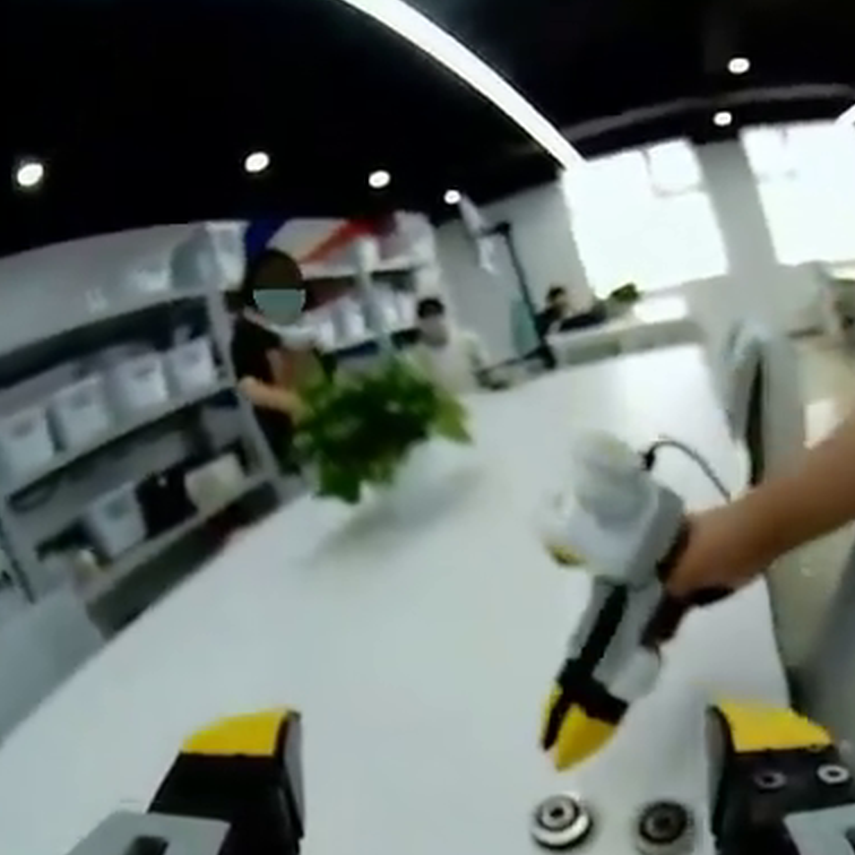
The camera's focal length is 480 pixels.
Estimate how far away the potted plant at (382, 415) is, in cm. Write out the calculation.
True size: about 28.9 cm
Edges: (298, 458), (440, 387)
Apparent size = sqrt((440 - 298)^2 + (458 - 387)^2) = 159 px
Distance = focal length * true size / apparent size = 480 * 28.9 / 159 = 87.2 cm
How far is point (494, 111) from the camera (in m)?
3.32
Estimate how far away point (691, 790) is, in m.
0.26
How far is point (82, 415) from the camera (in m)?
1.47
